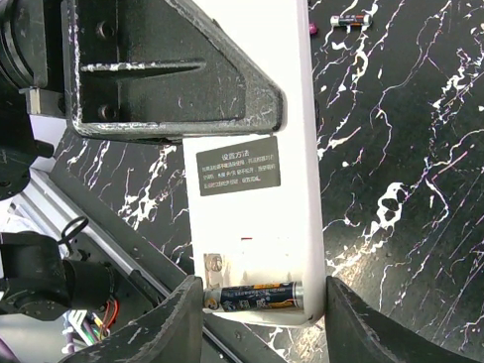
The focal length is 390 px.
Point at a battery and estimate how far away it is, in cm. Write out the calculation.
Pixel: (346, 20)
Opposite edges: (330, 23), (371, 21)
Span in pixels = sqrt((371 - 330)^2 + (23 - 21)^2) = 41 px
True span: about 4.3 cm
Distance from the camera = focal length * true span / span in pixels = 390 * 4.3 / 41 = 40.9 cm
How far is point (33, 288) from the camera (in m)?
0.397
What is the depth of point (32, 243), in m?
0.416
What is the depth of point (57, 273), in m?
0.423
